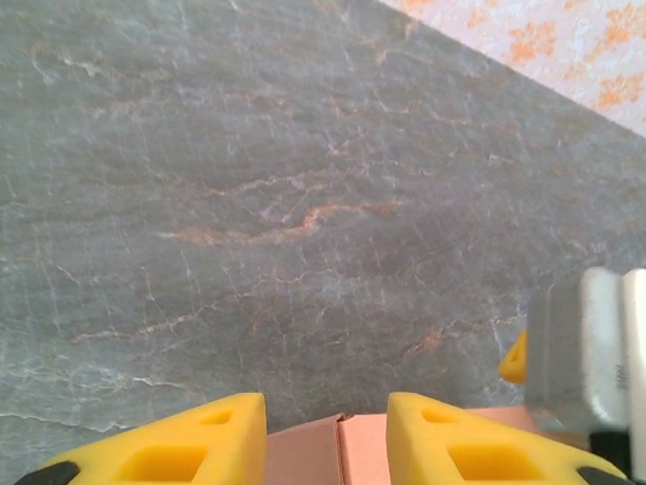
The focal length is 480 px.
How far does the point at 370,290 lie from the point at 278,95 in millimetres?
159

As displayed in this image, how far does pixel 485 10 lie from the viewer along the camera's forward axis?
0.481 meters

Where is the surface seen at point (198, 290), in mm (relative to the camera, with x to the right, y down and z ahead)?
(-68, 26, 260)

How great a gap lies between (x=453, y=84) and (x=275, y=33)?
0.623 feet

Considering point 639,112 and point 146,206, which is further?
point 639,112

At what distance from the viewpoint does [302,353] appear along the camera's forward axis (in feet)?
0.893

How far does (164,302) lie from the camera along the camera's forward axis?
24.8cm

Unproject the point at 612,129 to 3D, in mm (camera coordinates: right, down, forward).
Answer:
(364, -143, 595)

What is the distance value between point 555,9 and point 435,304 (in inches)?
13.82

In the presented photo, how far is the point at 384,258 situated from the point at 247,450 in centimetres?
26.2

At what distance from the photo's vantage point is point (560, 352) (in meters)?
0.120

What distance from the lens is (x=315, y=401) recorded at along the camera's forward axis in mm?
263

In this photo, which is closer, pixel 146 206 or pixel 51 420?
pixel 51 420

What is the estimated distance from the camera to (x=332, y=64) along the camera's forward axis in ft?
1.297

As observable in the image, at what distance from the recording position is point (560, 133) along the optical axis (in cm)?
52.7

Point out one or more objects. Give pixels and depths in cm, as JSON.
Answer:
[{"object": "salmon card", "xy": [338, 480], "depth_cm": 15.0}]

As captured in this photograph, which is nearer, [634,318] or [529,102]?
[634,318]

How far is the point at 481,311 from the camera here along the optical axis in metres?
0.352
